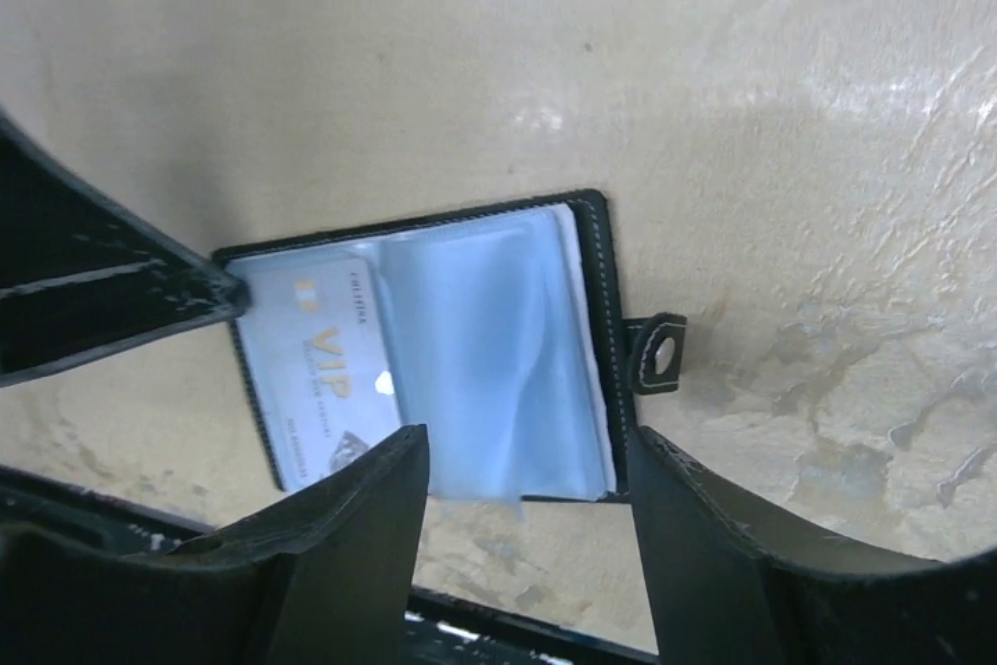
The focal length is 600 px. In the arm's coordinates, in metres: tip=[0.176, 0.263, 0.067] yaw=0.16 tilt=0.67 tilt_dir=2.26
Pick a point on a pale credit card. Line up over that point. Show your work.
Pale credit card: pixel (312, 333)
Spot straight below the gripper: (582, 390)
Error right in the picture ≈ -0.103 m
Error up in the picture ≈ 0.010 m
Picture right, in the arm's axes = (cos(yaw), sin(yaw)) = (cos(0.16), sin(0.16)) = (0.987, 0.159)
Picture up, in the arm's axes = (-sin(yaw), cos(yaw)) = (-0.159, 0.987)
Move = error right × picture right + error up × picture up = -0.103 × (0.987, 0.159) + 0.010 × (-0.159, 0.987) = (-0.103, -0.007) m
Target = tip + move = (0.176, 0.263) + (-0.103, -0.007) = (0.073, 0.256) m
Length of the move = √((-0.103)² + (-0.007)²) = 0.103 m
Lined up before moving (within 0.02 m)? 0.103 ≥ 0.02, so no
